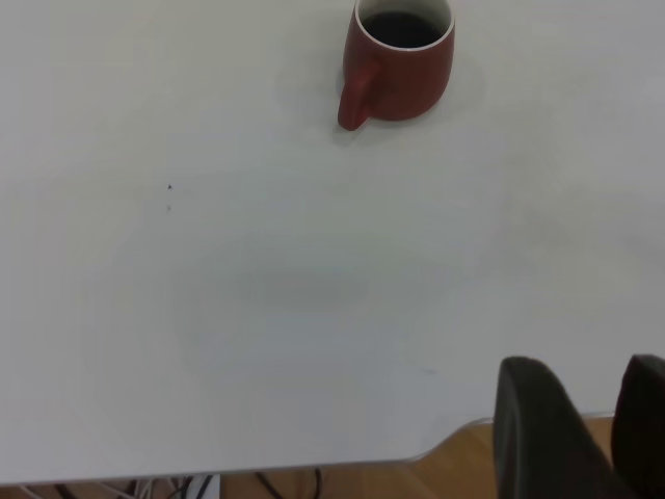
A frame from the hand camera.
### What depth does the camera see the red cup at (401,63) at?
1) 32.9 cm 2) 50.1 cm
2)

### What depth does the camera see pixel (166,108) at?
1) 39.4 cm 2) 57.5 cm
2)

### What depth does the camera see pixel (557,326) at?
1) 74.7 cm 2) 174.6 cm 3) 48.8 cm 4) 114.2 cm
3)

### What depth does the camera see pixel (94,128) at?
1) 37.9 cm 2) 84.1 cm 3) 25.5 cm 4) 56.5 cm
4)

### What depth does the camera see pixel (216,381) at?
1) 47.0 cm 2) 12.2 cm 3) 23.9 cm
1)

